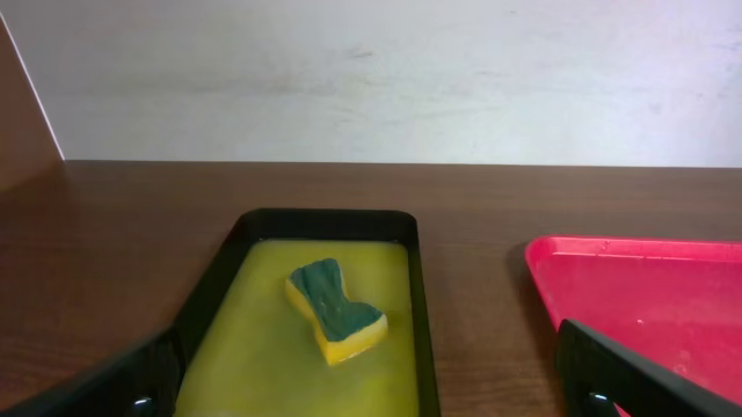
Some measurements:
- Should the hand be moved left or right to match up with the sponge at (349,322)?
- left
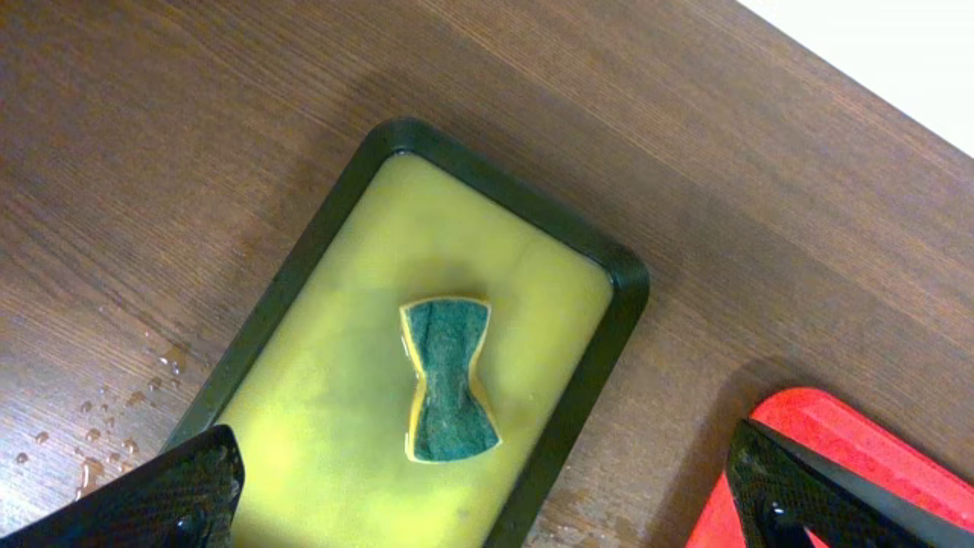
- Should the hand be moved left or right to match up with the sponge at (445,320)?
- left
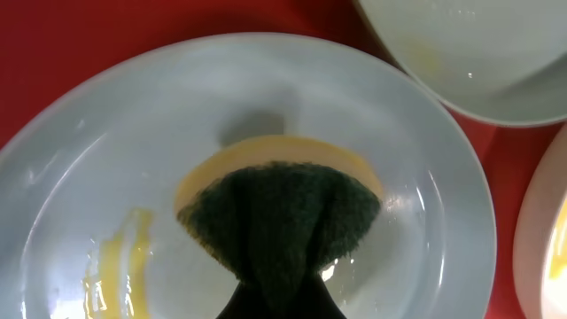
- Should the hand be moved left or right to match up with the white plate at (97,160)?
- left
